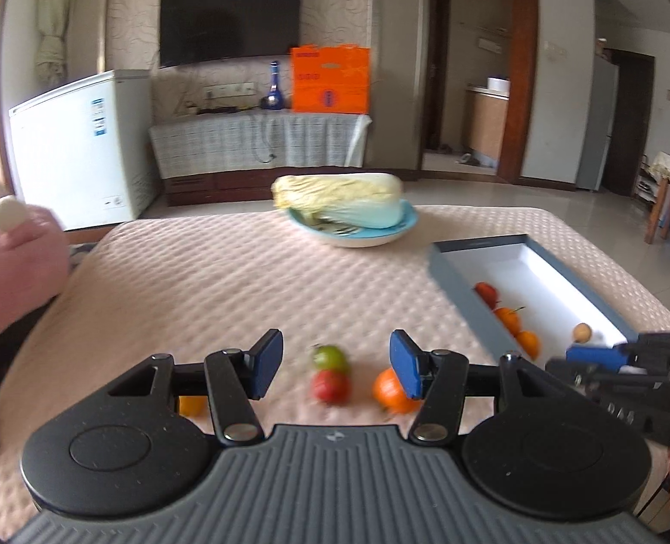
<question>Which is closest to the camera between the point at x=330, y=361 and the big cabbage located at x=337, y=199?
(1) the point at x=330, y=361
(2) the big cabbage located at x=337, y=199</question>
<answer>1</answer>
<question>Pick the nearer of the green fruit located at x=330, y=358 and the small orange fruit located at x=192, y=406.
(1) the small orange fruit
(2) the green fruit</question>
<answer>1</answer>
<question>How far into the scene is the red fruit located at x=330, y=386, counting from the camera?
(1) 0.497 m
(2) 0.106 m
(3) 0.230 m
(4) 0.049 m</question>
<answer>3</answer>
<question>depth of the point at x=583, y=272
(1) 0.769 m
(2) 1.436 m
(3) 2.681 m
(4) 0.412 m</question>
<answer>4</answer>
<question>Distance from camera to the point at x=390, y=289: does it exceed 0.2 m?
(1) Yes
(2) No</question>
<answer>1</answer>
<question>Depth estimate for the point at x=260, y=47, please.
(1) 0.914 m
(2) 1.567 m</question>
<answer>2</answer>
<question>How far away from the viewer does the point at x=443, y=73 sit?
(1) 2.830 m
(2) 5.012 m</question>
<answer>1</answer>
